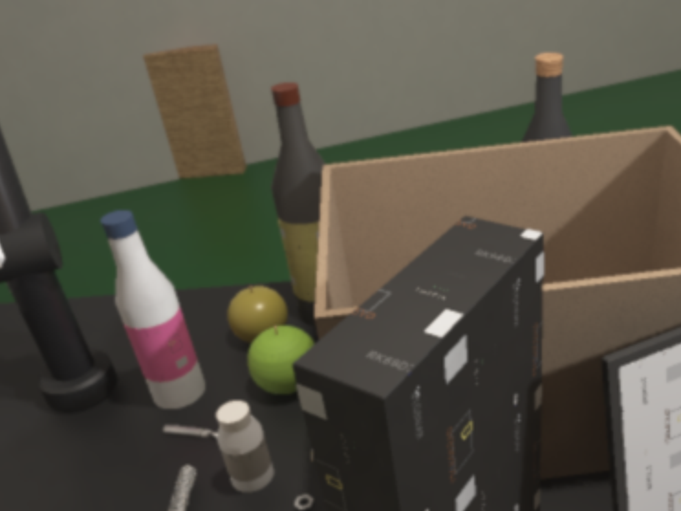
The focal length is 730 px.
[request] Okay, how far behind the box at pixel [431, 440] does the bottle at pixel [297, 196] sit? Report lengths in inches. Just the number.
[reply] 17.2
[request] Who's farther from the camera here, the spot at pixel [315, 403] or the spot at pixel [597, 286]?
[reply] spot at pixel [597, 286]
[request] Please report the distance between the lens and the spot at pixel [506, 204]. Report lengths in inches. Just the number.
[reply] 33.6
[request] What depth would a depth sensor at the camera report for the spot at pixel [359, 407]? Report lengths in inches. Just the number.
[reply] 15.3
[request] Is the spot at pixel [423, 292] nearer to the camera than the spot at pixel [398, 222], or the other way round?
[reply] spot at pixel [423, 292]
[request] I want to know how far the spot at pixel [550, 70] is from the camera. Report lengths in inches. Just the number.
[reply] 31.8
